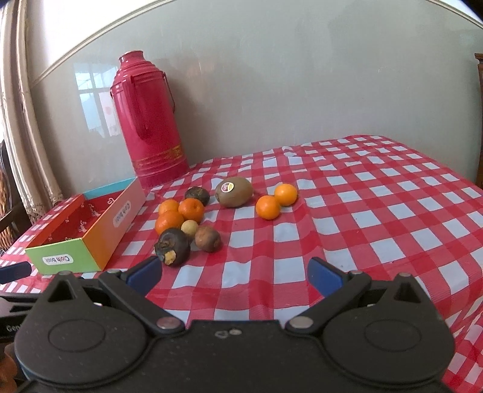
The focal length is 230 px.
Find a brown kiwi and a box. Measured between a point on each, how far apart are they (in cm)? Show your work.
Brown kiwi: at (234, 191), depth ≈ 32.8 cm
Box: at (74, 243), depth ≈ 23.7 cm
Gap across the image ≈ 22.0 cm
Depth gap = 32.8 − 23.7 = 9.1 cm
Distance = √(gap across the image² + depth gap²) = √(22.0² + 9.1²) = 23.8 cm
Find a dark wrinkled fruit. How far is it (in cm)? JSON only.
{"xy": [171, 248], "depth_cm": 24.5}
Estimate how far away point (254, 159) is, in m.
0.551
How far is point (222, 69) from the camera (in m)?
0.536
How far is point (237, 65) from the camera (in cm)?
52.7
